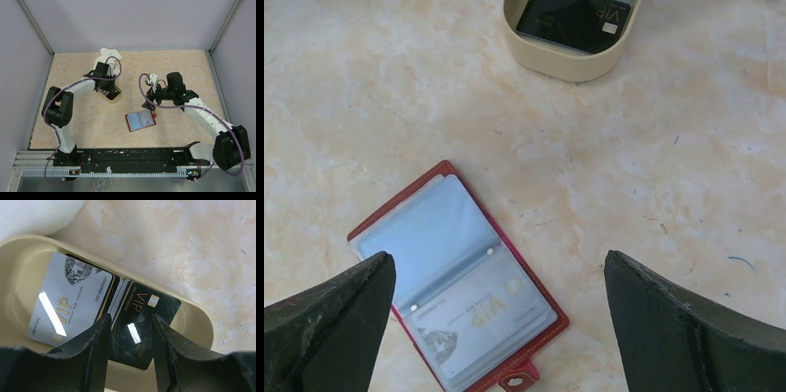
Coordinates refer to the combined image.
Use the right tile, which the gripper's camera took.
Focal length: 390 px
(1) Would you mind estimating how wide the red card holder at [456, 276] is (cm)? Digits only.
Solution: 10.1
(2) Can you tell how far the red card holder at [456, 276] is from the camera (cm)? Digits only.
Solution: 29.1
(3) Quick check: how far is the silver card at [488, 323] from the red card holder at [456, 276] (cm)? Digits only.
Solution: 4.1
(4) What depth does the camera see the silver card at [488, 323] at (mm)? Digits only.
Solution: 280
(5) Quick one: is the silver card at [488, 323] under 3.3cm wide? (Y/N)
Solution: N
